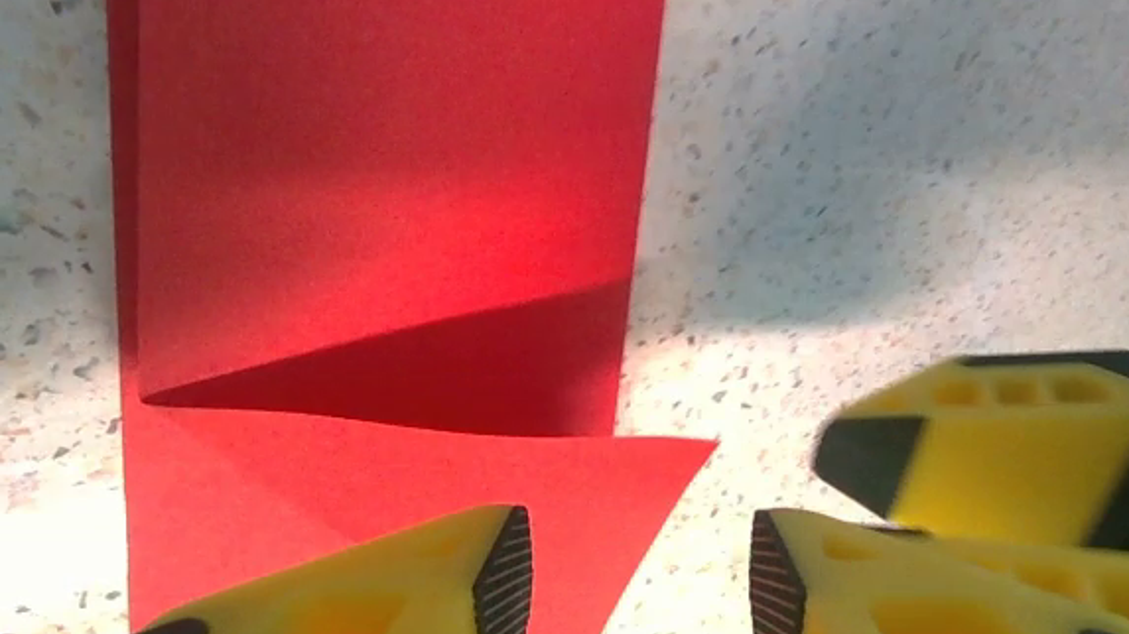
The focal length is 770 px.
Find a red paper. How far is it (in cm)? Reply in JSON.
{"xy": [387, 0], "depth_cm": 12.4}
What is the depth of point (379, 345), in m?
0.137
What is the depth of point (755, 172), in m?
0.189
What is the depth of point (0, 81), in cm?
9.8
